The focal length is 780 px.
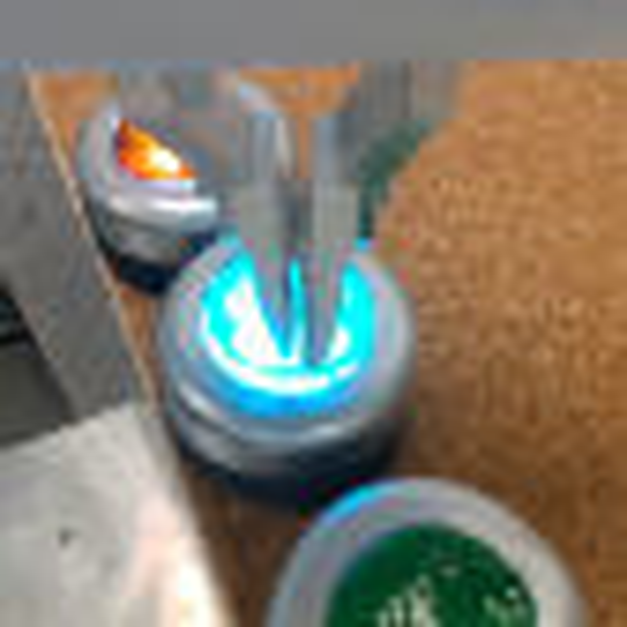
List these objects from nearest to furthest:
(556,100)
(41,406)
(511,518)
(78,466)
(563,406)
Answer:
(511,518) < (563,406) < (556,100) < (78,466) < (41,406)

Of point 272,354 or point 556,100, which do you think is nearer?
point 272,354

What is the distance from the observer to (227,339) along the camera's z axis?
0.188 m

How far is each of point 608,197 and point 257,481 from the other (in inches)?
6.35

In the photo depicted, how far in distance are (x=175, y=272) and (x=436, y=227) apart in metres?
0.090

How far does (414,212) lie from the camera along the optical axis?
0.890ft

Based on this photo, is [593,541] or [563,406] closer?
[593,541]

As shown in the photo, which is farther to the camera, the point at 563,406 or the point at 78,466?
the point at 78,466

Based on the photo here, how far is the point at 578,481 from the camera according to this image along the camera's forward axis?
0.706 ft

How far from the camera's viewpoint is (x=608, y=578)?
20.0 cm

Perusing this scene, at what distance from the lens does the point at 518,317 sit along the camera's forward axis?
0.808ft

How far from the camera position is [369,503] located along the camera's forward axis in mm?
174

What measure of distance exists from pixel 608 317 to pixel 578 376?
2.5cm

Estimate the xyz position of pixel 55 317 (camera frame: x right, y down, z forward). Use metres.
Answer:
(-0.457, 0.004, 1.360)

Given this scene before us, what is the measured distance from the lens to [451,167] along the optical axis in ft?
0.929

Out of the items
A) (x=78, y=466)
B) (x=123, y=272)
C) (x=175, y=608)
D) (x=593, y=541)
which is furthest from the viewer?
(x=78, y=466)

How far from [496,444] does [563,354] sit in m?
0.038

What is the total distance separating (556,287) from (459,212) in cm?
4.3

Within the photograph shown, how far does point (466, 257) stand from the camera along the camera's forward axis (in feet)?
0.853

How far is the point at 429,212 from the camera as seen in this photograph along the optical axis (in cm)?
27.1

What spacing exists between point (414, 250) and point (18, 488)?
0.535 meters

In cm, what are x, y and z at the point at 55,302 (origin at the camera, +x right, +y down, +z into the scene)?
(-44.6, -2.1, 132.6)

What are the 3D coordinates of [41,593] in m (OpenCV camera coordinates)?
(-0.221, 0.220, 0.626)
